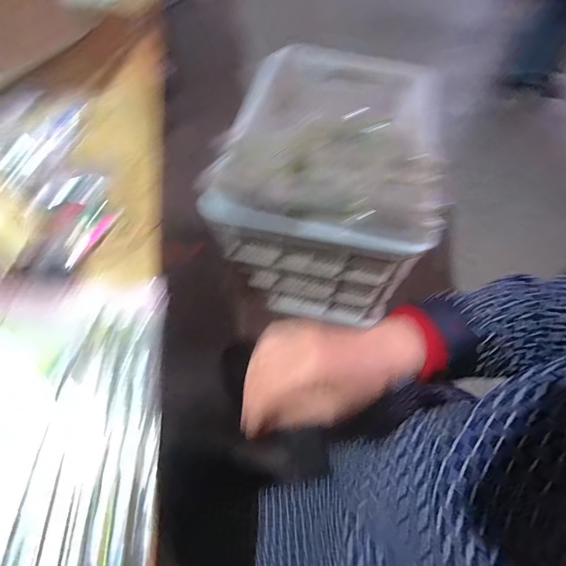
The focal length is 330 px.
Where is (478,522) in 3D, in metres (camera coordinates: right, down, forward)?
(0.115, 0.141, 0.195)

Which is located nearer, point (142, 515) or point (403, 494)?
point (403, 494)

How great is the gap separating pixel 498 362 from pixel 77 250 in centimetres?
46.7

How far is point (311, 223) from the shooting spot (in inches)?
22.75

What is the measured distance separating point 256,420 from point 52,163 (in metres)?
0.413

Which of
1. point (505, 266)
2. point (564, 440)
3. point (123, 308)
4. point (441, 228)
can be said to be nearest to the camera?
point (564, 440)

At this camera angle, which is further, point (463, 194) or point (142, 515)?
point (463, 194)

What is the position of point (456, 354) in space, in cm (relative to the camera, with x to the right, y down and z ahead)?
(15.1, 6.2, 28.9)

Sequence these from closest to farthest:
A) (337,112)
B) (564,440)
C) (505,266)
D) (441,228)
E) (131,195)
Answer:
(564,440), (131,195), (441,228), (337,112), (505,266)

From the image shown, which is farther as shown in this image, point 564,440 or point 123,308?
point 123,308

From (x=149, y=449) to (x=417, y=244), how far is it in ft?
1.595

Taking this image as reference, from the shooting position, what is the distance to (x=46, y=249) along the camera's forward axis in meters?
0.385

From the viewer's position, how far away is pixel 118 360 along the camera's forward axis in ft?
1.002

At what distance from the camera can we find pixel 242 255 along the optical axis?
2.235 ft

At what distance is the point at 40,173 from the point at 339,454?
510mm

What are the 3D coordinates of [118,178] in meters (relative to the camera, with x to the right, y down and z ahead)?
(-0.219, -0.139, 0.441)

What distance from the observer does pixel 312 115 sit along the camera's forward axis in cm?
92.7

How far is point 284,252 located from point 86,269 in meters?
0.366

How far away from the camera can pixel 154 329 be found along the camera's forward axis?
0.338m

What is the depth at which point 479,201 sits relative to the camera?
60.50 inches

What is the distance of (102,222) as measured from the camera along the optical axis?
422 mm

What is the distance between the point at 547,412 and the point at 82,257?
0.464 meters

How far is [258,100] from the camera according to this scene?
0.767 metres
